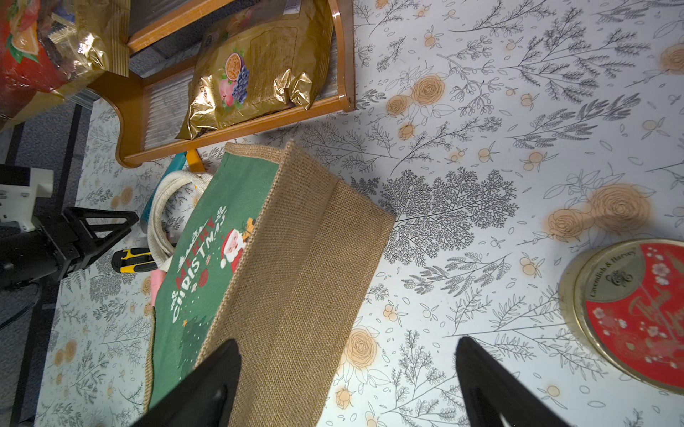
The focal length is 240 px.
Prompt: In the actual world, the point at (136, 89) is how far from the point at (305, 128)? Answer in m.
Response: Going straight from the point at (136, 89) to the point at (305, 128) covers 0.434 m.

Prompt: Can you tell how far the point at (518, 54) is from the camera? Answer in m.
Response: The camera is separated from the point at (518, 54) by 0.279 m.

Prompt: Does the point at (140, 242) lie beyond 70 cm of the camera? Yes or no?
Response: No

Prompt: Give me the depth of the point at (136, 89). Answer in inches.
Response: From where the picture was taken, the point at (136, 89) is about 20.3 in away.

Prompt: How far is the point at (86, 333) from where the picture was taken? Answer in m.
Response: The point at (86, 333) has a depth from the camera of 0.470 m.

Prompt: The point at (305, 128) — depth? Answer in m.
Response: Relative to the camera, the point at (305, 128) sits at a depth of 0.369 m.

